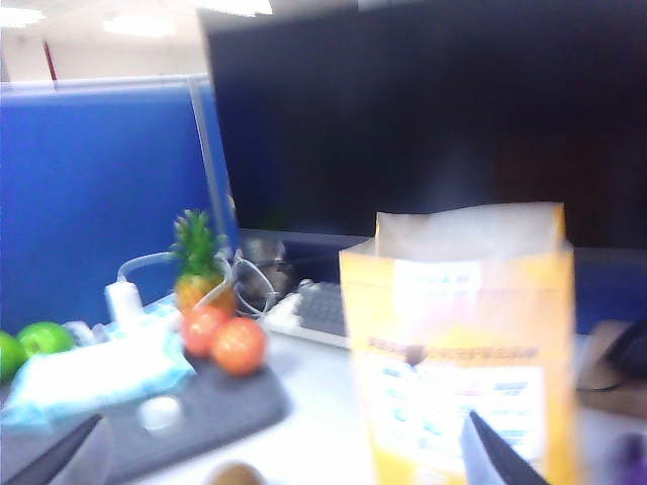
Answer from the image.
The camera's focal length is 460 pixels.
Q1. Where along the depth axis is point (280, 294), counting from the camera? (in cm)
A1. About 86.1cm

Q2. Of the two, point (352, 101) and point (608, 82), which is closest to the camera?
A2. Point (608, 82)

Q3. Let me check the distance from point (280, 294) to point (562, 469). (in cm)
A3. About 60.1cm

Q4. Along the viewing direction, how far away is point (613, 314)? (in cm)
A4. About 64.0cm

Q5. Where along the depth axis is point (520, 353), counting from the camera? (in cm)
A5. About 29.8cm

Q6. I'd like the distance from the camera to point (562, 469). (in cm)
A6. About 31.9cm

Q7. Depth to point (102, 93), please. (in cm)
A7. About 85.4cm

